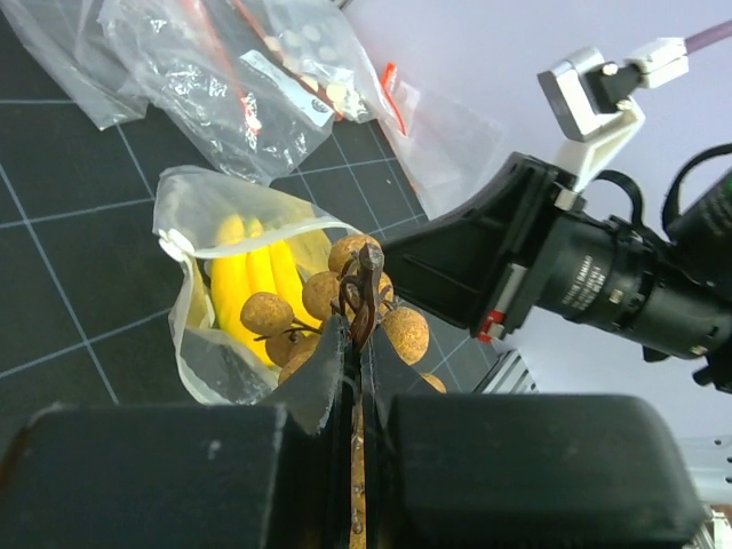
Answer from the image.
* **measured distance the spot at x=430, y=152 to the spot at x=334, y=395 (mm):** 750
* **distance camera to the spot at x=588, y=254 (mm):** 234
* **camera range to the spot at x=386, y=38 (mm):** 795
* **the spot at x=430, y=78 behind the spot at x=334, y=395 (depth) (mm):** 685
